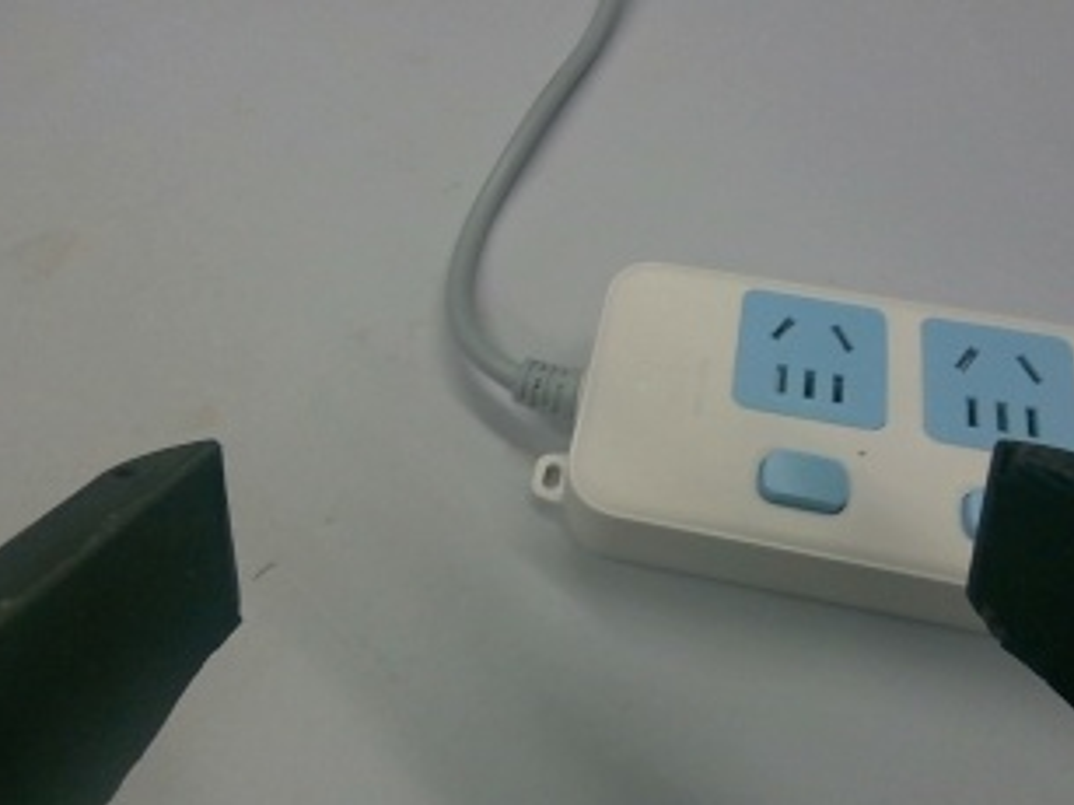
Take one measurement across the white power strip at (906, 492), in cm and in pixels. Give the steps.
Actual size: about 7.2 cm
Endpoints: (888, 611), (935, 310)
Apparent size = sqrt((935 - 888)^2 + (611 - 310)^2) = 305 px
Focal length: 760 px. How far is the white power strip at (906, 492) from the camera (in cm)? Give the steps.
Distance = focal length * actual size / apparent size = 760 * 7.2 / 305 = 17.9 cm
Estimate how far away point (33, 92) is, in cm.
28.0
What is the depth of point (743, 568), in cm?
16.9
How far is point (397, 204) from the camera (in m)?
0.246
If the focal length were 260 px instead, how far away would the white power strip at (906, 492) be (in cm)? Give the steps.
Distance = focal length * actual size / apparent size = 260 * 7.2 / 305 = 6.1 cm
